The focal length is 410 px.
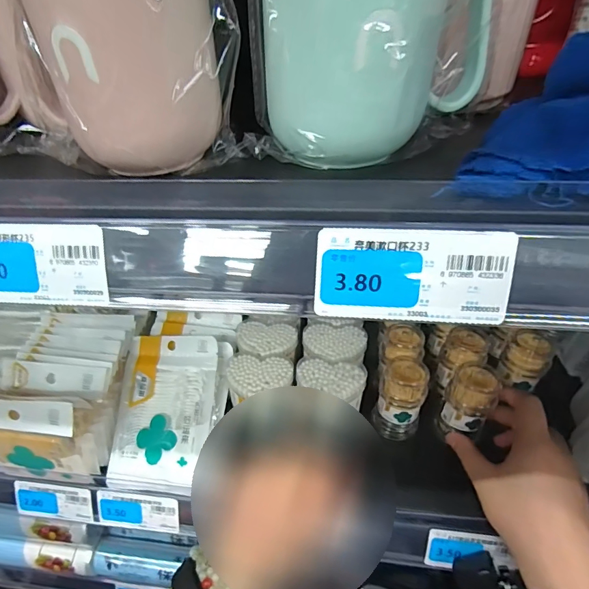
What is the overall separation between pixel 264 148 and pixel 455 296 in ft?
0.41

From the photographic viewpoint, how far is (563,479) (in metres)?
0.31

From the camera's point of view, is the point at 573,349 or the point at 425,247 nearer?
the point at 425,247

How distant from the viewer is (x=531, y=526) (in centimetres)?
29.5

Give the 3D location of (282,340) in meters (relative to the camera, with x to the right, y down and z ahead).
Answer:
(-0.013, 0.048, 0.407)

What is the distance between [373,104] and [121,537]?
63.1 cm

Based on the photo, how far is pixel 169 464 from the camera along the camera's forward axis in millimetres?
358

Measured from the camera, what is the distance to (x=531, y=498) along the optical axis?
0.986 ft

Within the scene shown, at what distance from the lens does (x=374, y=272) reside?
185 millimetres

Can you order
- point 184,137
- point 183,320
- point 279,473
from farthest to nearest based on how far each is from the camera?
point 183,320 → point 279,473 → point 184,137

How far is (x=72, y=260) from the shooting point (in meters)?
0.19

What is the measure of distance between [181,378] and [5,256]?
0.22 meters

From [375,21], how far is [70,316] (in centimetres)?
38.0

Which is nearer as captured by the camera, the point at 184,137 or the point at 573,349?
the point at 184,137

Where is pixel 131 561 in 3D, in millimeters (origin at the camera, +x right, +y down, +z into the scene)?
(-226, 371, 518)

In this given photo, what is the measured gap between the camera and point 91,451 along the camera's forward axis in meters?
0.36

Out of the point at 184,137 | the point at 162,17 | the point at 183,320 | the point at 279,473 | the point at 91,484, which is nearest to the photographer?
the point at 162,17

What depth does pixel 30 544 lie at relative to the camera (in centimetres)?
51.7

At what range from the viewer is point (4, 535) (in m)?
0.53

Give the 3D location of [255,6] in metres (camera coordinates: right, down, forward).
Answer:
(-0.019, -0.130, 0.202)

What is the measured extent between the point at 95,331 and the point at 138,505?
17.6cm

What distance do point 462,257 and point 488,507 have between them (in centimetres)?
24.9
